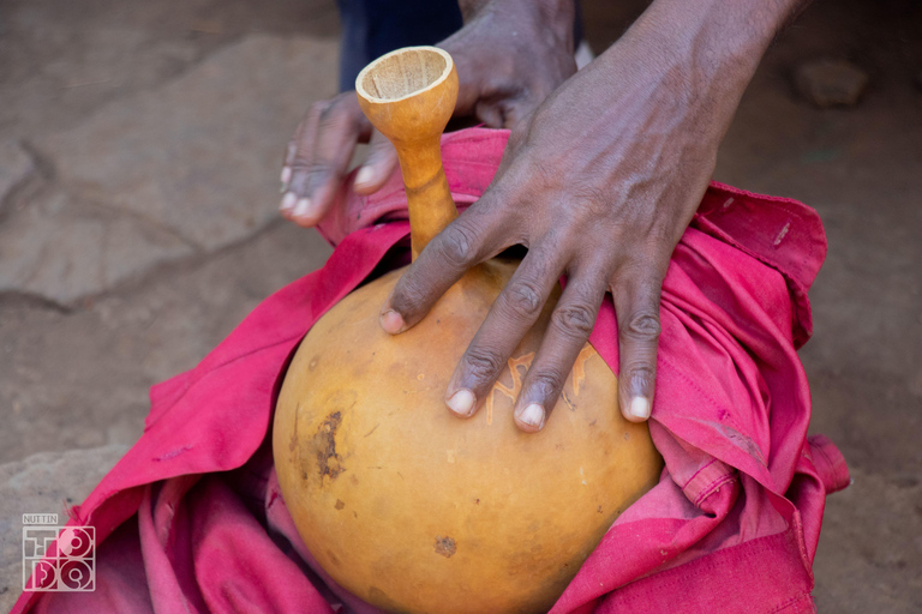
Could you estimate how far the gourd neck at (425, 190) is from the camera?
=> About 59 cm
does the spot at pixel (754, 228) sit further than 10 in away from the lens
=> Yes
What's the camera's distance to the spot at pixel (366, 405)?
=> About 58 cm
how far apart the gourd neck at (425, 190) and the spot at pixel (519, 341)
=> About 9 cm
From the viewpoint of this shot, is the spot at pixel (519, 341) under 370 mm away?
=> No
